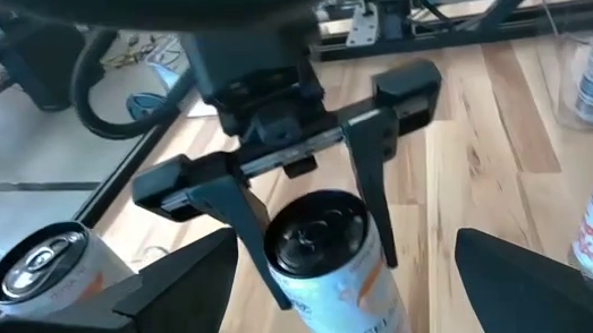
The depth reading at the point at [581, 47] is 49.6 cm.
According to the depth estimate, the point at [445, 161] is 40.5 cm from the camera.
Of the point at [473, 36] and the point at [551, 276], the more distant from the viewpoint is the point at [473, 36].
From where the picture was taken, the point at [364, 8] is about 72.2 cm away.
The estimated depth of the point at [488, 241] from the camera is 9.0 cm.
